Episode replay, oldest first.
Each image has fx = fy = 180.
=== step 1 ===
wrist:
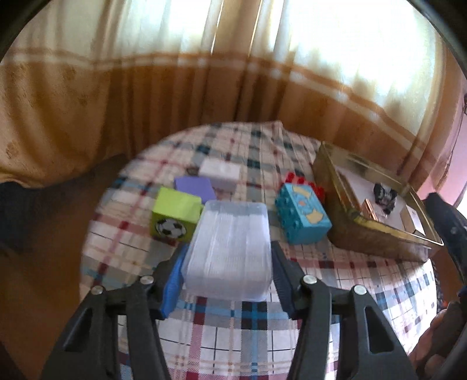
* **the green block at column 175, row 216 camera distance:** 13.1 cm.
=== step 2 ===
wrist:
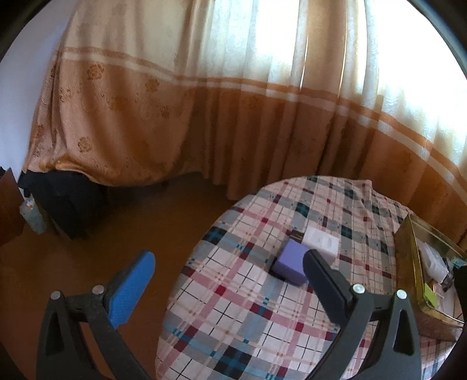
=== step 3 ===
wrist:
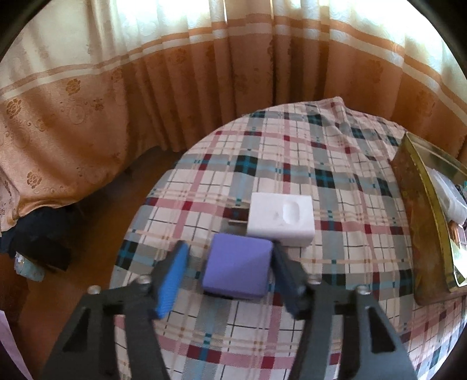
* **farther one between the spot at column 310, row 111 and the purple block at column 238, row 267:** The spot at column 310, row 111.
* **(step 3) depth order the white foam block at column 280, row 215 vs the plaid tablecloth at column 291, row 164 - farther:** The plaid tablecloth.
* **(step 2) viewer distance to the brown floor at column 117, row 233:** 90.9 cm.
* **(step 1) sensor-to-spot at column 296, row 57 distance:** 41.0 cm.
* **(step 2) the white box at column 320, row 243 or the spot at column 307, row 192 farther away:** The spot at column 307, row 192.
